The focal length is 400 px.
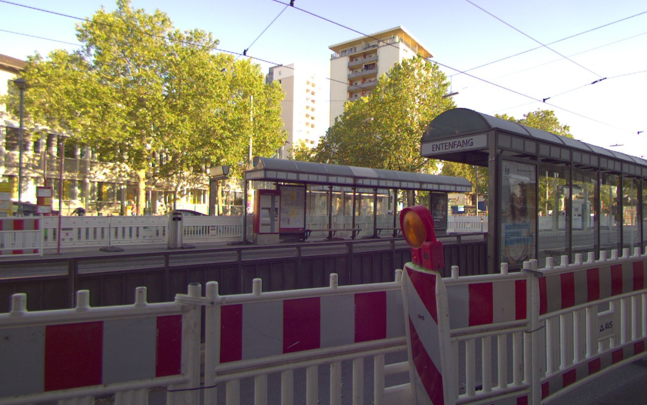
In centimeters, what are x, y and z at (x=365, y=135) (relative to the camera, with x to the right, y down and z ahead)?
(534, -815, 4992)

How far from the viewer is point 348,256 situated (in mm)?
4786

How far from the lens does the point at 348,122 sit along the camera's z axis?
5457cm

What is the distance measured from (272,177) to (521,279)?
34.2ft

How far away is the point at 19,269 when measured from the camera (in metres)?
9.36

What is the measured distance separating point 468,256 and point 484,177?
4.28ft

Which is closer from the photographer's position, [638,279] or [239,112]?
[638,279]

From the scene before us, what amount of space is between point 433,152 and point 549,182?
2.41m

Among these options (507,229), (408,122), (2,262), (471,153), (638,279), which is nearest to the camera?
(2,262)

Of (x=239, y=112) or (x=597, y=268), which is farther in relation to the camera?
(x=239, y=112)

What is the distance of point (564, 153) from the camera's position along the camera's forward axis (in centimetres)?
794

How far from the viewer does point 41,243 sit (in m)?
11.5

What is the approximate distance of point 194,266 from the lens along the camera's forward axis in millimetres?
9632

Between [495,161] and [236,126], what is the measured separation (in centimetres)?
2890

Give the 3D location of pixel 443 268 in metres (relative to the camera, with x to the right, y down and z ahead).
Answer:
(1.79, 0.95, 5.85)

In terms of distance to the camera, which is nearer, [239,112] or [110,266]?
[110,266]

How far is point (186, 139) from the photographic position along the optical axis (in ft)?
114

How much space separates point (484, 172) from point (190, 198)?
49136mm

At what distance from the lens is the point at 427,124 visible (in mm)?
7553

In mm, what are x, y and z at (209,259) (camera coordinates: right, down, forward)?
(-3130, 1515, 11018)

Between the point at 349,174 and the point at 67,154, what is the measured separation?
32305 mm

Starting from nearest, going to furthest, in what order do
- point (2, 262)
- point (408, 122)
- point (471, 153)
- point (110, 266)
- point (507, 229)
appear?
point (2, 262) < point (507, 229) < point (471, 153) < point (110, 266) < point (408, 122)

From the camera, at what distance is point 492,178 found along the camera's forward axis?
21.3 feet
